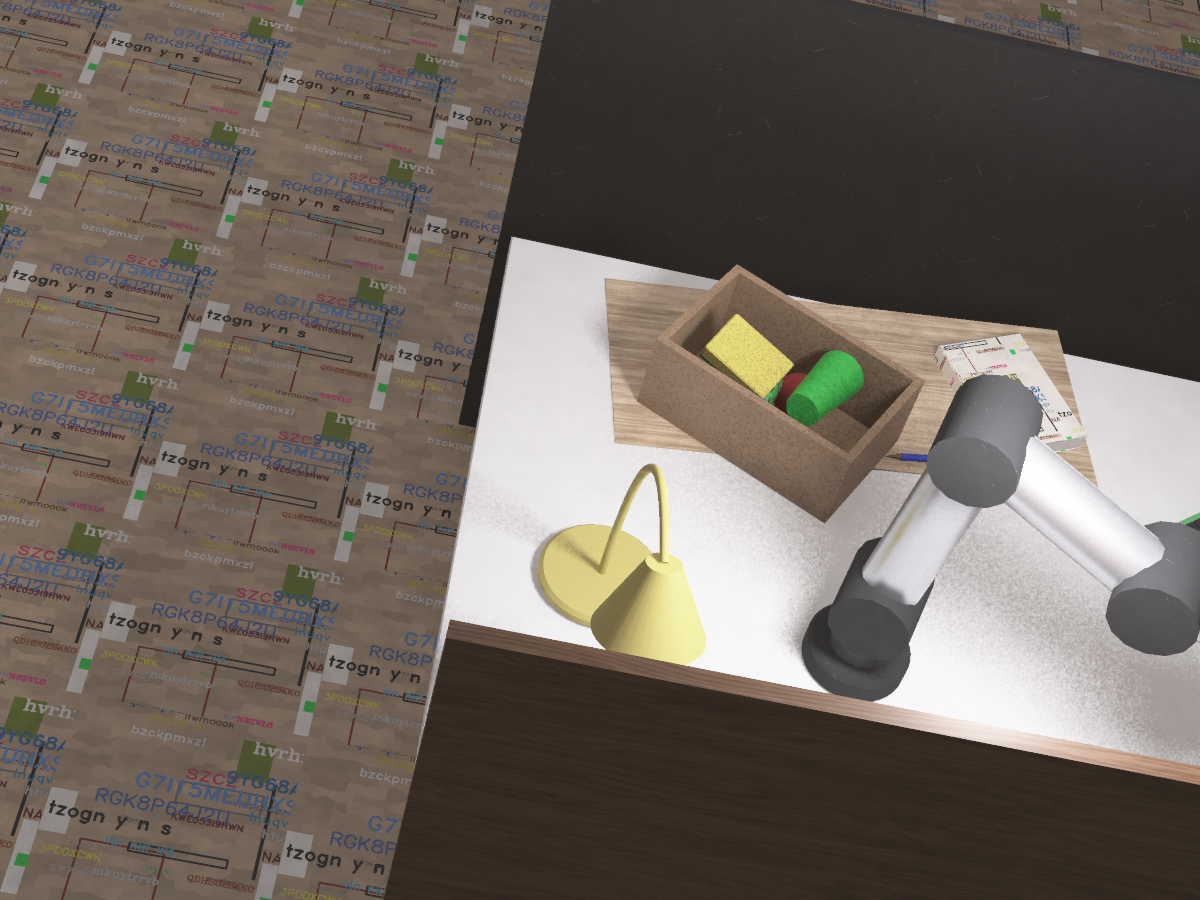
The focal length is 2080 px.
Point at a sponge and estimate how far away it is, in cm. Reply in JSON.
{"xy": [746, 357], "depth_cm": 268.1}
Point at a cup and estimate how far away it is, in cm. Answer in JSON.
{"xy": [825, 387], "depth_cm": 267.4}
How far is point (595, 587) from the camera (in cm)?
251.8
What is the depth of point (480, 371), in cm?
361.4
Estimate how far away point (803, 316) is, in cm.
276.6
